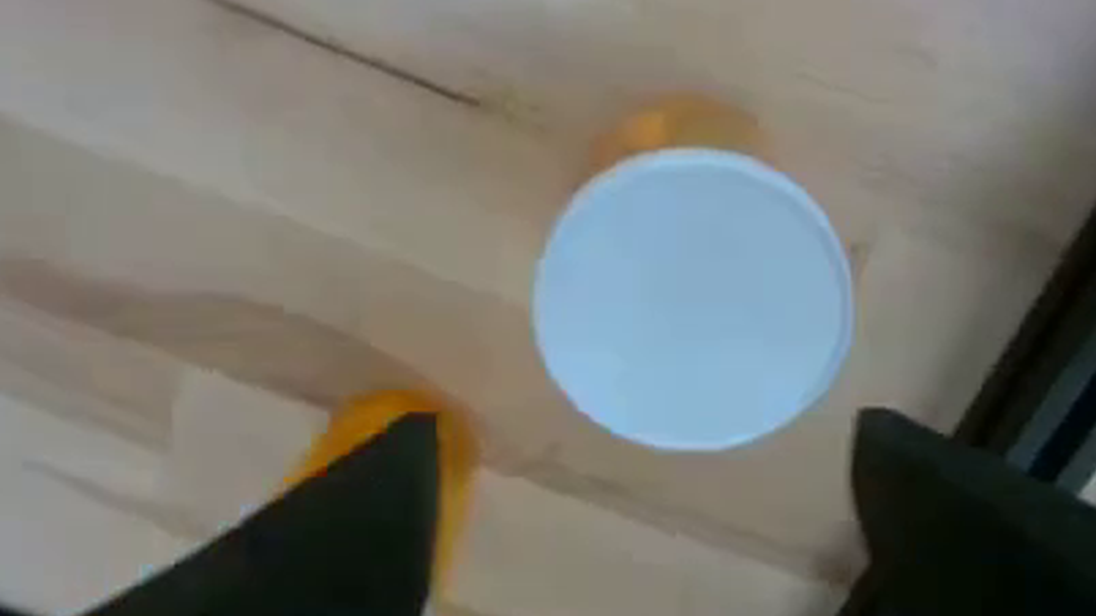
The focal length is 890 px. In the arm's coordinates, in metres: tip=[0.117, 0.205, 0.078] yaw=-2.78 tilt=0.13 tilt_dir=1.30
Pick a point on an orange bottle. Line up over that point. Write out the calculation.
Orange bottle: pixel (691, 298)
Going straight down, the gripper lands at: (666, 360)
Error right in the image ≈ 0.004 m
Error up in the image ≈ 0.010 m
Image right, in the arm's axes = (cos(yaw), sin(yaw)) = (cos(-2.78), sin(-2.78)) = (-0.935, -0.354)
Image up, in the arm's axes = (-sin(yaw), cos(yaw)) = (0.354, -0.935)
Move = error right × image right + error up × image up = 0.004 × (-0.935, -0.354) + 0.010 × (0.354, -0.935) = (0.000, -0.011) m
Goal = tip + move = (0.117, 0.205) + (0.000, -0.011) = (0.117, 0.194) m
Length of the move = √(0.000² + (-0.011)²) = 0.011 m
Already lined up (within 0.02 m)? 0.011 < 0.02, so yes
